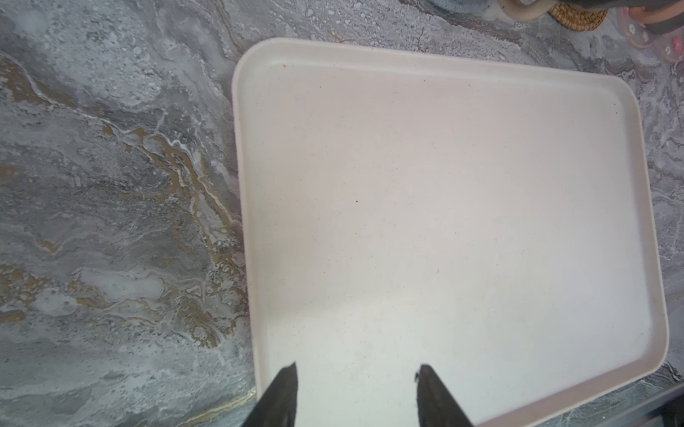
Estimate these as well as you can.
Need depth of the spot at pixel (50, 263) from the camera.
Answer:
approximately 152 mm
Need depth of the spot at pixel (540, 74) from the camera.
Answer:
approximately 245 mm
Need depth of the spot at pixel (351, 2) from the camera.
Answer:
approximately 210 mm
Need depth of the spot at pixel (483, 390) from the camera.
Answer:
approximately 209 mm
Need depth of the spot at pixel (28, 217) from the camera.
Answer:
approximately 152 mm
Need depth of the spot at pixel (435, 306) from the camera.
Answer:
approximately 205 mm
